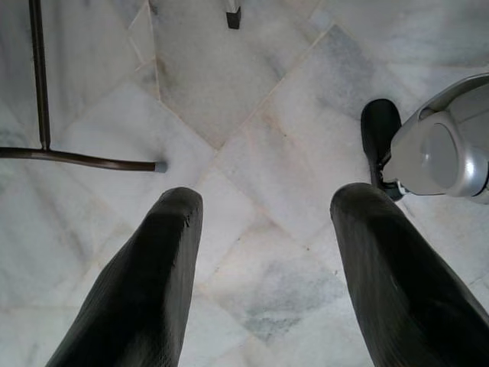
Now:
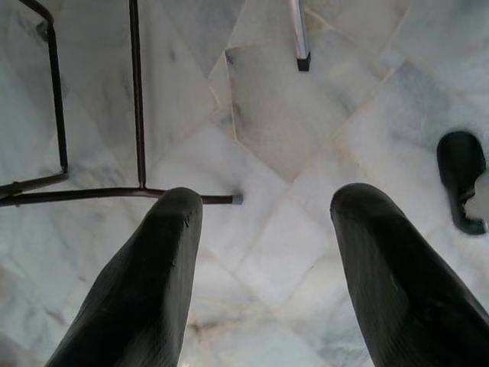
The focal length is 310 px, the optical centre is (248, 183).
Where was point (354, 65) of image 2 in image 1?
[284, 26]
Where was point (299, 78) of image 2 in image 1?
[229, 36]
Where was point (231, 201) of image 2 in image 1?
[153, 168]
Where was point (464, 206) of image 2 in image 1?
[381, 171]
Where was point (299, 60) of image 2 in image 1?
[228, 15]
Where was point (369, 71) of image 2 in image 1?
[299, 34]
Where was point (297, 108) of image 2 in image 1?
[226, 69]
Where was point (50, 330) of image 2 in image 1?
out of view
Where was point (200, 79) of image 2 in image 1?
[119, 30]
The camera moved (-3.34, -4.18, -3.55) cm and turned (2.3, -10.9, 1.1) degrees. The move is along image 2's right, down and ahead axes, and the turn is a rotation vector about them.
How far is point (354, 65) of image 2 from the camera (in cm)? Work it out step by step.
Match in image 1: (284, 26)
Lens distortion: small
Corrected for the turn = (284, 26) rotated by (-2.3, 10.9, -1.1) degrees = (342, 34)
Parallax in y = 34 − 65 = -31 px
Pixels from centre = 34 − 183 = -149 px
Depth = (focal length × move down − pixels from centre × move ahead) ÷ parallax = (310 × (-4.18) − (-149) × (-3.55)) ÷ (-31) = (-1295.8 − 528.95) ÷ (-31) = -1824.75 ÷ (-31) = 58.9 cm
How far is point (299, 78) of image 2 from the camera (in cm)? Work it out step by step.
Match in image 1: (229, 36)
Lens distortion: small
Corrected for the turn = (229, 36) rotated by (-2.3, 10.9, -1.1) degrees = (285, 50)
Parallax in y = 50 − 78 = -28 px
Pixels from centre = 50 − 183 = -133 px
Depth = (focal length × move down − pixels from centre × move ahead) ÷ parallax = (310 × (-4.18) − (-133) × (-3.55)) ÷ (-28) = (-1295.8 − 472.15) ÷ (-28) = -1767.95 ÷ (-28) = 63.1 cm
